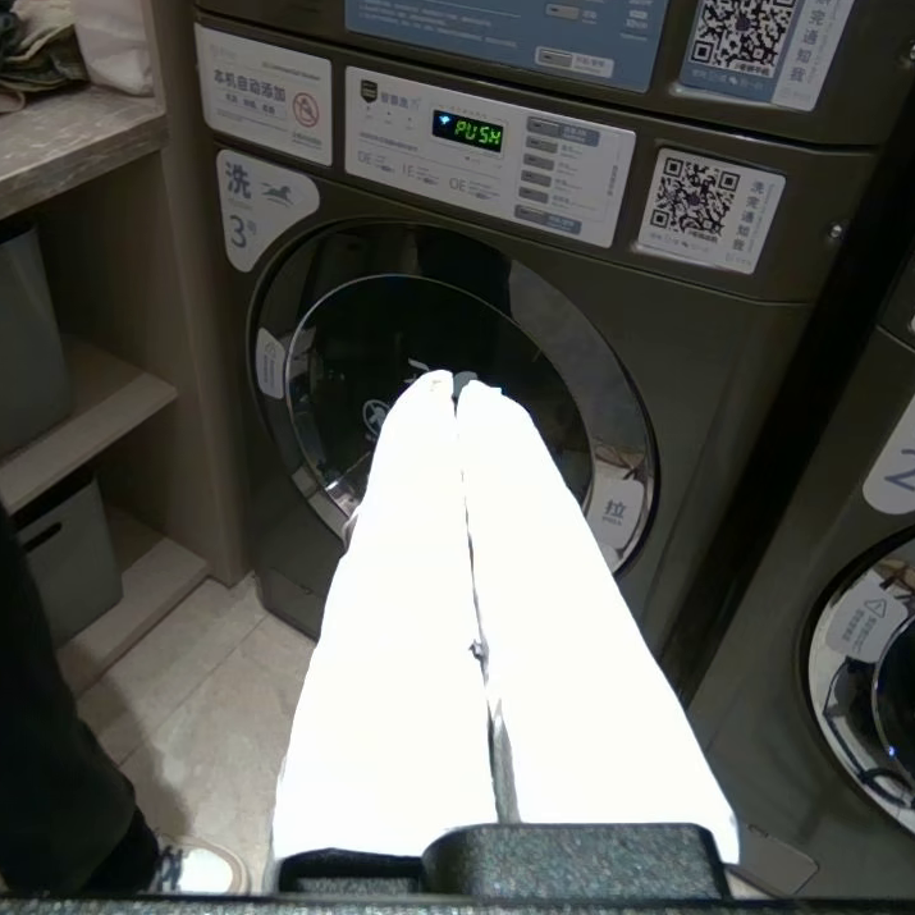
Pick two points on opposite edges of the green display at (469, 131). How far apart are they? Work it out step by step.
Real span ≈ 6.7 cm
Opposite edges: (434, 122), (502, 140)
Span in pixels = √((502 − 434)² + (140 − 122)²) = 70 px
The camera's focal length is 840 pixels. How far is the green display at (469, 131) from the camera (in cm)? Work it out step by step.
Depth = focal length × real span / span in pixels = 840 × 6.7 / 70 = 80.4 cm
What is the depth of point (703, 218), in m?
0.704
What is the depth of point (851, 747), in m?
0.932
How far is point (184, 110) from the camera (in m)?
0.981
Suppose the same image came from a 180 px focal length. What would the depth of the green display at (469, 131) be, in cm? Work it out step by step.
Depth = focal length × real span / span in pixels = 180 × 6.7 / 70 = 17.2 cm
